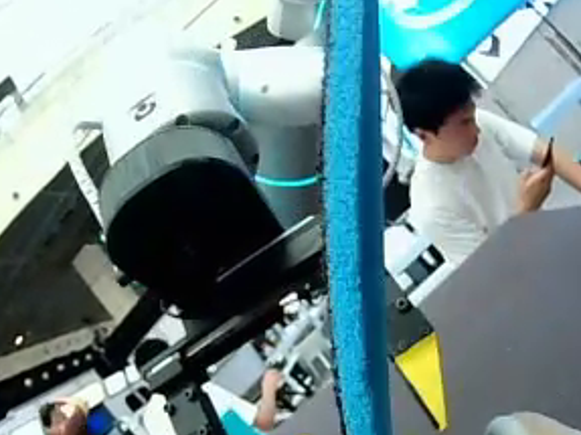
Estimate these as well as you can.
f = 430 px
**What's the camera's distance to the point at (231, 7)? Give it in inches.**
212 inches

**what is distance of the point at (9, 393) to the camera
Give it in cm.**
547 centimeters

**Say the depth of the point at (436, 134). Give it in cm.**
109 centimeters

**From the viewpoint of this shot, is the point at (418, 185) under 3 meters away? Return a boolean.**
True

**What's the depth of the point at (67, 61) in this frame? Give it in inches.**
193 inches

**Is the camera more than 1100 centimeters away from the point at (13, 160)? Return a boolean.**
False

